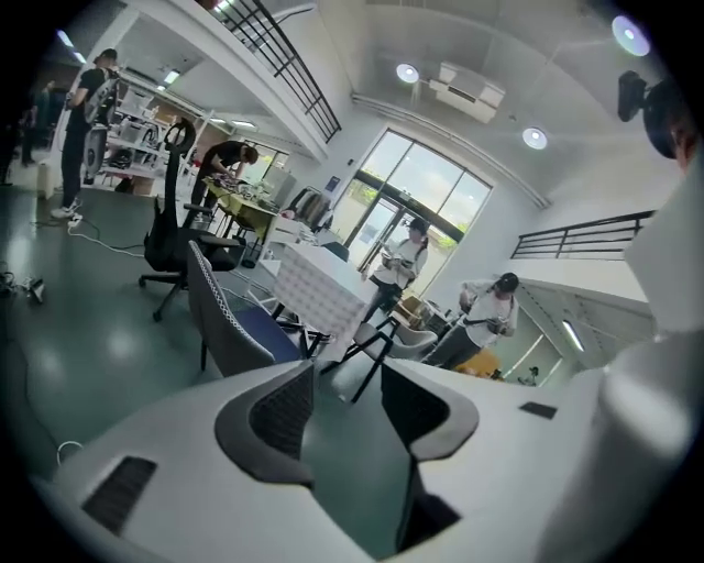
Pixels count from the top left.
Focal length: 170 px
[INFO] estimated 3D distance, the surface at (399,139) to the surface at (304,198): 11.3 ft
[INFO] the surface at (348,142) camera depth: 13.7 ft
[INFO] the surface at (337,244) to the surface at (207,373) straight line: 6.6 ft
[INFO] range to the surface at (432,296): 13.3 ft
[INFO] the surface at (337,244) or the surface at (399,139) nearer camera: the surface at (337,244)
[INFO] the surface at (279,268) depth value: 3.6 ft
